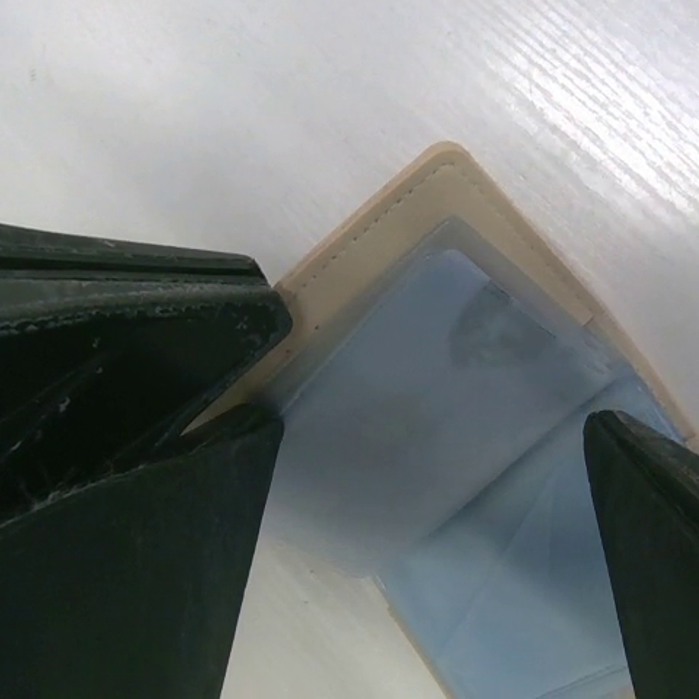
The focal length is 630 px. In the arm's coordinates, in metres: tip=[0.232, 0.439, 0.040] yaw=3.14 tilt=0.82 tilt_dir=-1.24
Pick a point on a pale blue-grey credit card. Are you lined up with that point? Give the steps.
Pale blue-grey credit card: pixel (401, 423)
Where the gripper would land if lowered vertically: (434, 419)
Gap right in the picture ≈ -0.008 m
Gap up in the picture ≈ -0.001 m
Picture right, in the arm's axes = (cos(yaw), sin(yaw)) = (cos(3.14), sin(3.14)) = (-1.000, 0.002)
Picture up, in the arm's axes = (-sin(yaw), cos(yaw)) = (-0.002, -1.000)
Move = gap right * picture right + gap up * picture up = -0.008 * (-1.000, 0.002) + (-0.001) * (-0.002, -1.000) = (0.008, 0.001) m
Target = tip + move = (0.232, 0.439) + (0.008, 0.001) = (0.240, 0.440) m
Distance to move = sqrt(0.008^2 + 0.001^2) = 0.008 m
Lined up (within 0.02 m)? 0.008 < 0.02, so yes
